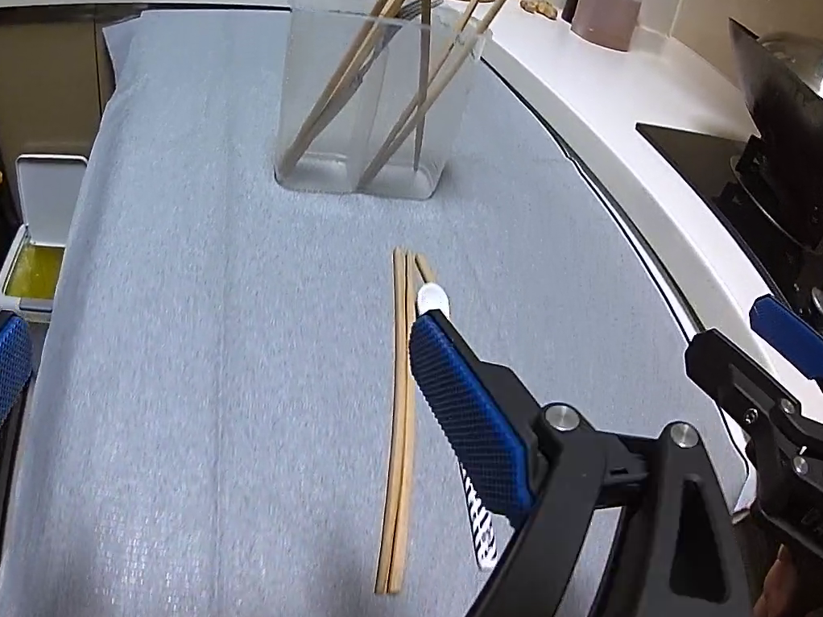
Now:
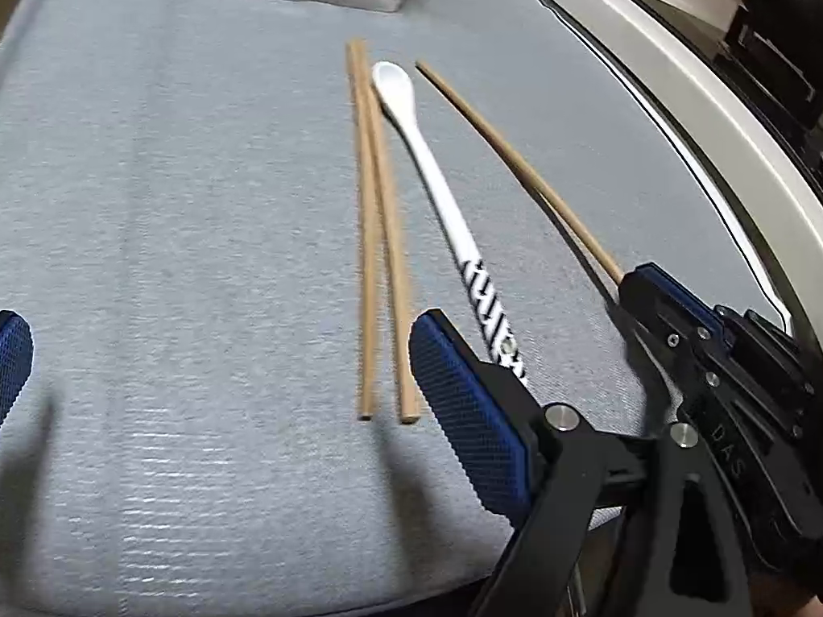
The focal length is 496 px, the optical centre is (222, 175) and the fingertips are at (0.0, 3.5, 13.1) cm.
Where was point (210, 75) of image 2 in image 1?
[269, 300]
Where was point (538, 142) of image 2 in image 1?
[555, 339]
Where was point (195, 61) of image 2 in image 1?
[255, 284]
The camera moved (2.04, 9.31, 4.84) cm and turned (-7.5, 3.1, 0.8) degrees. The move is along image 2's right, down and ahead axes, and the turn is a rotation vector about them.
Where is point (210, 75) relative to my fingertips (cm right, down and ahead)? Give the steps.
Same point in image 1: (269, 300)
Lens distortion: small
Without the rotation = (269, 300) rotated by (7.5, -3.1, -0.8) degrees = (242, 232)
Shift in y = 232 - 75 = 157 px
Pixels from centre = 232 - 175 = 57 px
Depth = (focal length · move down - pixels from centre · move ahead) / shift = (496 · 9.31 - 57 · 4.84) / 157 = (4617.76 - 275.88) / 157 = 4341.88 / 157 = 27.7 cm
Right of the camera = (x - centre x) · depth / focal length = (210 - 222) · 27.7 / 496 = -0.7 cm
Down from the camera = (y - centre y) · depth / focal length = (75 - 175) · 27.7 / 496 = -5.6 cm
From the fingertips = (right, down, depth) - fingertips = (-0.7, -5.6, 27.7) - (0.0, 3.5, 13.1) = (-0.7, -9.1, 14.6) cm
Would closing now pinch that exact spot? no
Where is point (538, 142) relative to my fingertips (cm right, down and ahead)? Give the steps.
Same point in image 1: (555, 339)
Lens distortion: too large to triangulate
Depth ≈ 25.1 cm
Right of the camera ≈ 18.7 cm
Down from the camera ≈ -2.0 cm
From the fingertips = (right, down, depth) - fingertips = (18.7, -2.0, 25.1) - (0.0, 3.5, 13.1) = (18.7, -5.5, 12.0) cm
Would closing now pinch that exact spot? no
